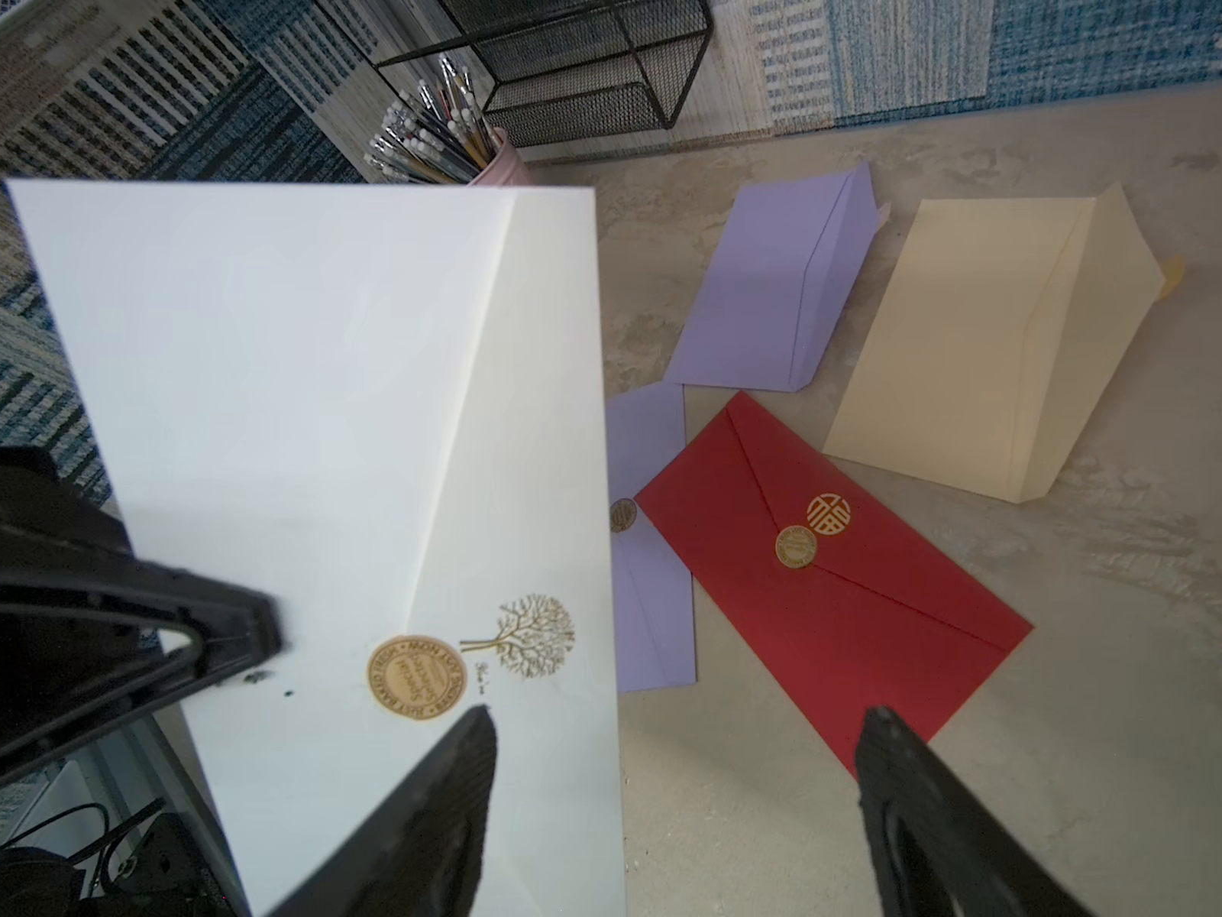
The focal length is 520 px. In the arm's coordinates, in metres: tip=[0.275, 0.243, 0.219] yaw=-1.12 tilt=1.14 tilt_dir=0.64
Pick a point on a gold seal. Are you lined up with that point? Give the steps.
Gold seal: at (418, 673)
Spot straight below the gripper: (842, 818)
Offset right in the picture ≈ -0.086 m
Offset up in the picture ≈ 0.024 m
Picture right, in the arm's axes = (cos(yaw), sin(yaw)) = (cos(-1.12), sin(-1.12)) = (0.436, -0.900)
Picture up, in the arm's axes = (-sin(yaw), cos(yaw)) = (0.900, 0.436)
Move = offset right * picture right + offset up * picture up = -0.086 * (0.436, -0.900) + 0.024 * (0.900, 0.436) = (-0.016, 0.088) m
New position = tip + move = (0.275, 0.243) + (-0.016, 0.088) = (0.259, 0.331) m
Length of the move = sqrt((-0.016)^2 + 0.088^2) = 0.089 m
Lined up (within 0.02 m)? 0.089 >= 0.02, so no
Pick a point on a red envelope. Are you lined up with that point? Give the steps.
Red envelope: at (871, 628)
Spot straight below the gripper: (842, 818)
Offset right in the picture ≈ 0.031 m
Offset up in the picture ≈ 0.080 m
Picture right, in the arm's axes = (cos(yaw), sin(yaw)) = (cos(-1.12), sin(-1.12)) = (0.436, -0.900)
Picture up, in the arm's axes = (-sin(yaw), cos(yaw)) = (0.900, 0.436)
Move = offset right * picture right + offset up * picture up = 0.031 * (0.436, -0.900) + 0.080 * (0.900, 0.436) = (0.086, 0.007) m
New position = tip + move = (0.275, 0.243) + (0.086, 0.007) = (0.361, 0.250) m
Length of the move = sqrt(0.086^2 + 0.007^2) = 0.086 m
Lined up (within 0.02 m)? 0.086 >= 0.02, so no
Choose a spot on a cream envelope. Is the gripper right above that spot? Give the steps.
Cream envelope: at (1024, 284)
Spot straight below the gripper: (842, 818)
Offset right in the picture ≈ 0.170 m
Offset up in the picture ≈ 0.273 m
Picture right, in the arm's axes = (cos(yaw), sin(yaw)) = (cos(-1.12), sin(-1.12)) = (0.436, -0.900)
Picture up, in the arm's axes = (-sin(yaw), cos(yaw)) = (0.900, 0.436)
Move = offset right * picture right + offset up * picture up = 0.170 * (0.436, -0.900) + 0.273 * (0.900, 0.436) = (0.320, -0.034) m
New position = tip + move = (0.275, 0.243) + (0.320, -0.034) = (0.595, 0.209) m
Length of the move = sqrt(0.320^2 + (-0.034)^2) = 0.322 m
Lined up (within 0.02 m)? 0.322 >= 0.02, so no
